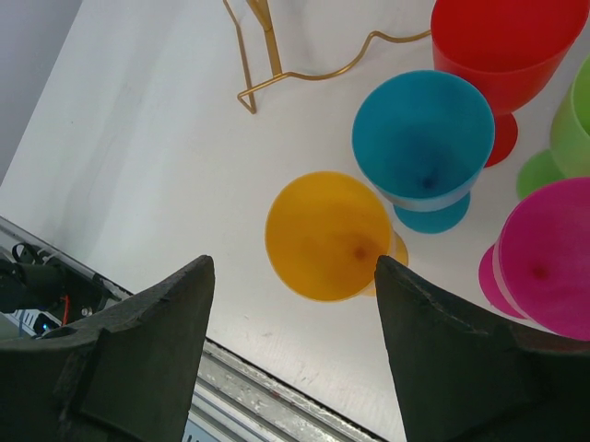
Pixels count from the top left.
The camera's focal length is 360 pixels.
distance from fingertips to the yellow cup at [324, 234]	14.2 centimetres.
